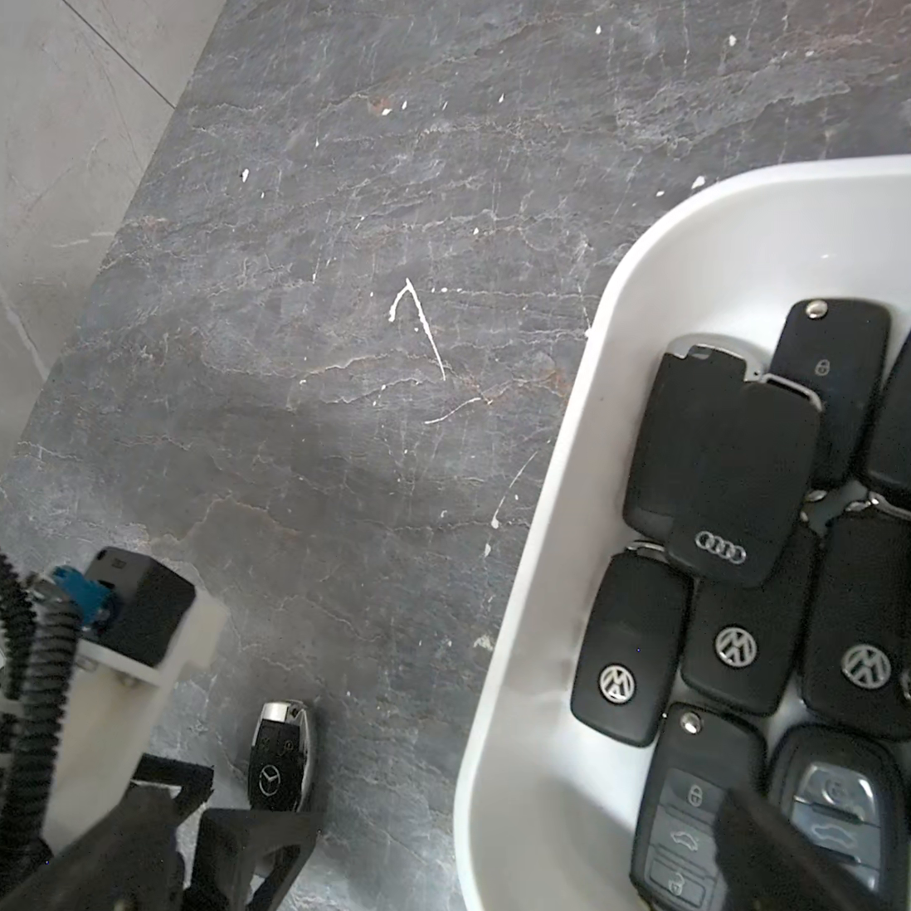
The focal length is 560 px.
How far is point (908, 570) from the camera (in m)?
0.173
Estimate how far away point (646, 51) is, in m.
0.282
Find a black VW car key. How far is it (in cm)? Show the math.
Location: (640, 605)
Opposite edges: (586, 631), (678, 654)
Size in pixels = sqrt((678 - 586)^2 + (654 - 631)^2) = 95 px
Physical size ≈ 3.3 cm
Distance = focal length * physical size / size in pixels = 560 * 3.3 / 95 = 19.5 cm
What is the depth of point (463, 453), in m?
0.280
